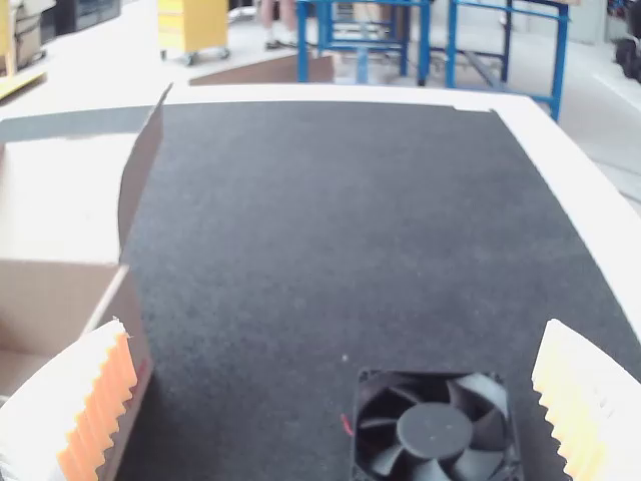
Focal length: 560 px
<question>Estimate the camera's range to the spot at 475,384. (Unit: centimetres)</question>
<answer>32.1</answer>
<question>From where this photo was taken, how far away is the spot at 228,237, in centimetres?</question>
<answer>53.4</answer>
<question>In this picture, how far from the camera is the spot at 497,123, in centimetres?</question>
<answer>87.3</answer>
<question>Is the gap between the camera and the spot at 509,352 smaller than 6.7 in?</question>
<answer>No.</answer>
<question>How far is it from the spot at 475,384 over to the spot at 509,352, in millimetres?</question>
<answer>82</answer>
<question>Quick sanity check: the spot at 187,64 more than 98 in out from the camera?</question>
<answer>Yes.</answer>
